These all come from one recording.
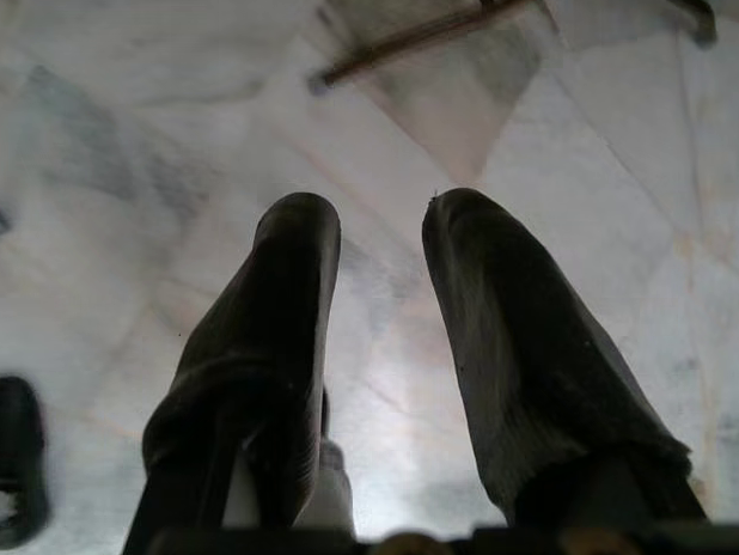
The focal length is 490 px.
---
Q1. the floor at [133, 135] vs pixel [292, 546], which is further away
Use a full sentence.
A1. Of the floor at [133, 135] and pixel [292, 546], the more remote from the camera is the floor at [133, 135].

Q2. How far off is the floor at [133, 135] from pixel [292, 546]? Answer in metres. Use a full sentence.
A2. A straight line from pixel [292, 546] to the floor at [133, 135] would be 0.699 m long.

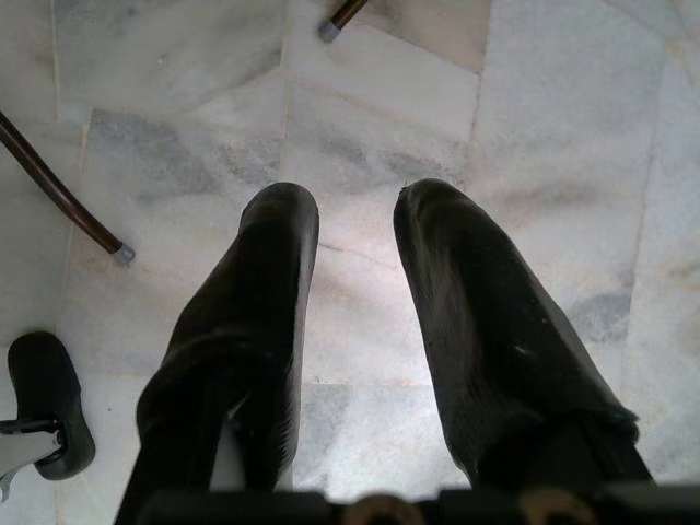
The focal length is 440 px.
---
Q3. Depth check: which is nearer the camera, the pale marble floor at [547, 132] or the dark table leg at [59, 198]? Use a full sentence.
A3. Of the pale marble floor at [547, 132] and the dark table leg at [59, 198], nearest the camera position is the dark table leg.

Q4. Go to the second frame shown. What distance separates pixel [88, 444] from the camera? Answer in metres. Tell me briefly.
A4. From the lens, pixel [88, 444] is about 0.607 m away.

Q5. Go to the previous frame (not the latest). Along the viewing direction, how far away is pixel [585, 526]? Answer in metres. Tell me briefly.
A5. The camera is separated from pixel [585, 526] by 0.082 m.

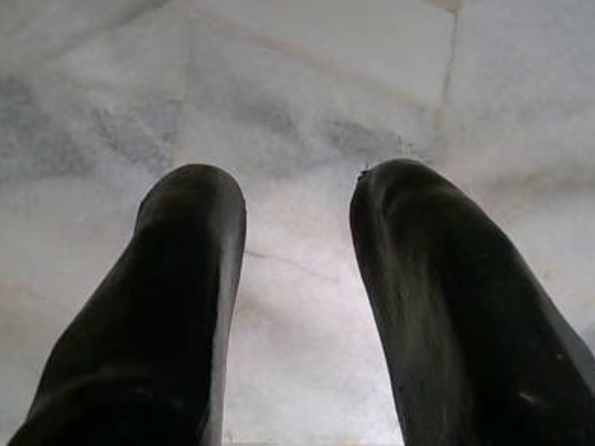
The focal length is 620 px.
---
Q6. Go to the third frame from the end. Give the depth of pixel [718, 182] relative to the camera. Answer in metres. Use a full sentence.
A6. Relative to the camera, pixel [718, 182] sits at a depth of 0.837 m.

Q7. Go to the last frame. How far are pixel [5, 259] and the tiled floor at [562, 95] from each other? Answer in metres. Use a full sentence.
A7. Measured in 3D, the distance from pixel [5, 259] to the tiled floor at [562, 95] is 0.654 m.

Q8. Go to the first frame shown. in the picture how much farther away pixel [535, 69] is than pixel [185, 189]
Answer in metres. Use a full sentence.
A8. Along the optical axis, pixel [535, 69] is offset behind pixel [185, 189] by 0.130 m.

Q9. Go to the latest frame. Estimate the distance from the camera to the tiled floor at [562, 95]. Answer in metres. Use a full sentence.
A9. Relative to the camera, the tiled floor at [562, 95] sits at a depth of 0.754 m.

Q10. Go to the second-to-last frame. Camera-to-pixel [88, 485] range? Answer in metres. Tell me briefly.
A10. The range from the camera to pixel [88, 485] is 0.618 m.

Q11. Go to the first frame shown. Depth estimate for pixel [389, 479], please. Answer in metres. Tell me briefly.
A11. The z-distance from the camera to pixel [389, 479] is 0.714 m.

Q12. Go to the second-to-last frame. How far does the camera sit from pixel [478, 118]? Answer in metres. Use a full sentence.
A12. From the look of it, pixel [478, 118] is 0.708 m from the camera.

